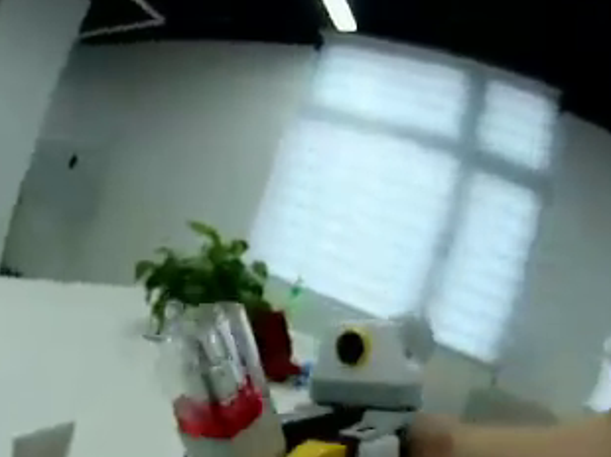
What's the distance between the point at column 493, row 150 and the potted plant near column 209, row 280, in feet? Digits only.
7.0

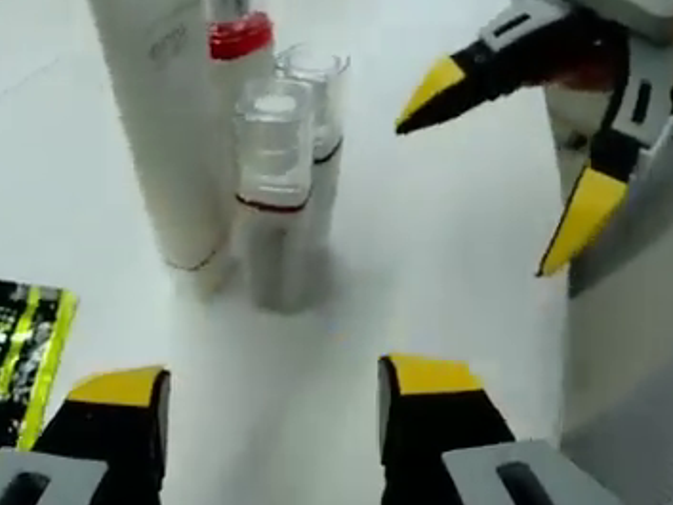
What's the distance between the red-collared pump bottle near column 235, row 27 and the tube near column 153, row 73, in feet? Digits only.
0.2

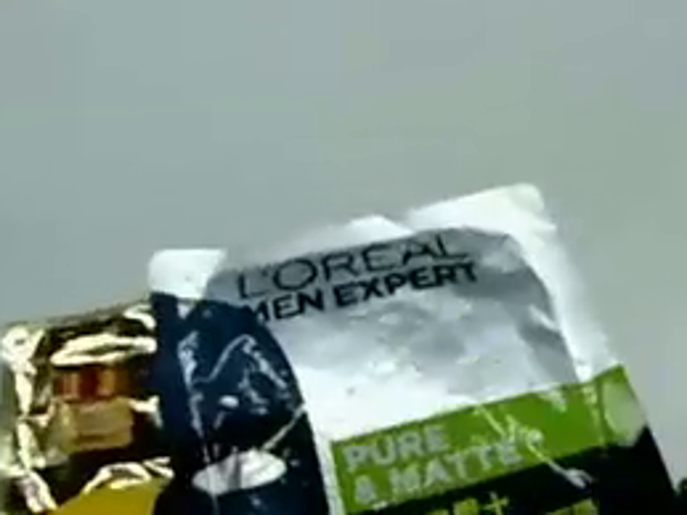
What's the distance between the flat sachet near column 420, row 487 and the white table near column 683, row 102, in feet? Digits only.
0.6

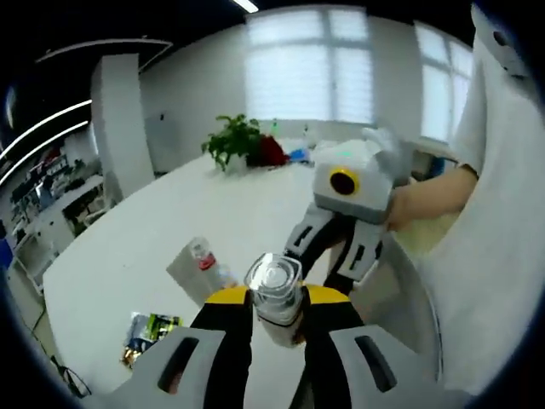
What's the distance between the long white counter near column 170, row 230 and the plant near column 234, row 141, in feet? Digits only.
1.9

